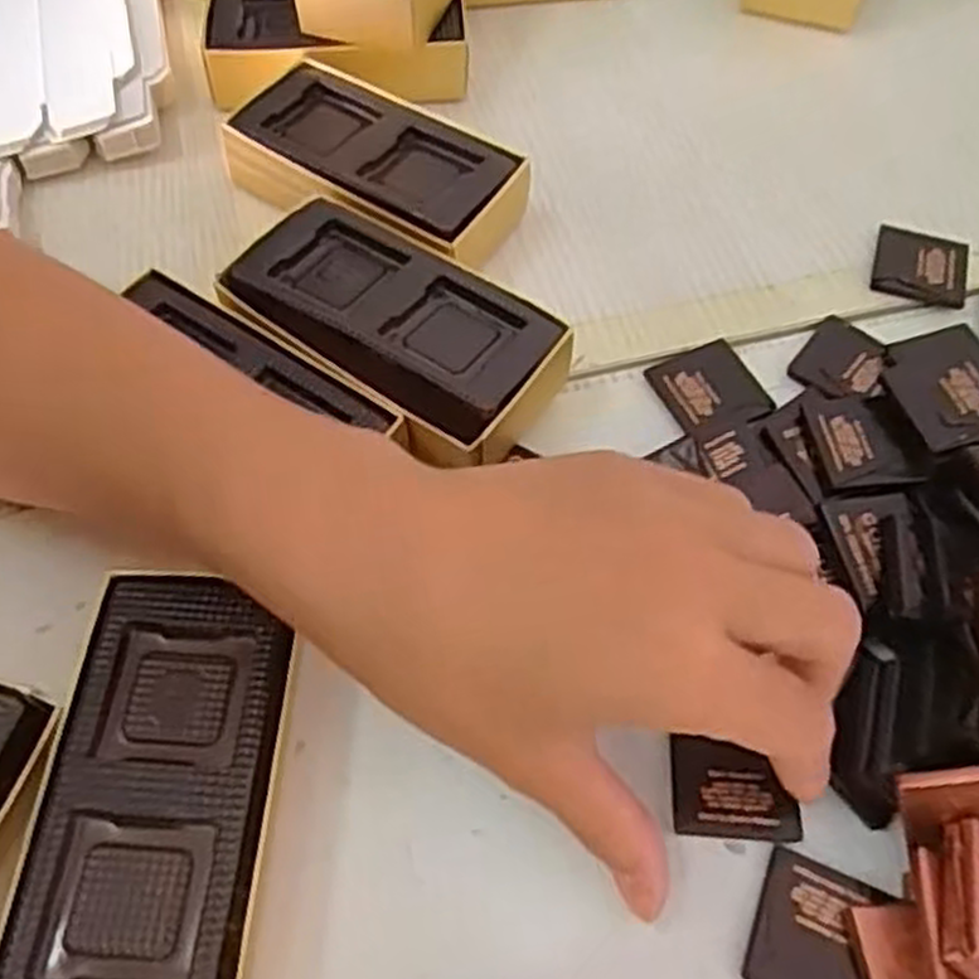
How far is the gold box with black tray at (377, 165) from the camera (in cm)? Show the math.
Opposite edges: (235, 112), (518, 225)
Actual span ≈ 12.2 cm
Span in the image = √((518 - 235)² + (225 - 112)²) = 305 px
Focal length ≈ 970 px
Depth = focal length · actual span / span in the image = 970 · 12.2 / 305 = 38.8 cm
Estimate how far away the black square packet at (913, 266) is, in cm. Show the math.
Opposite edges: (873, 257), (967, 280)
Actual span ≈ 3.7 cm
Span in the image = √((967 - 873)² + (280 - 257)²) = 97 px
Depth = focal length · actual span / span in the image = 970 · 3.7 / 97 = 37.0 cm
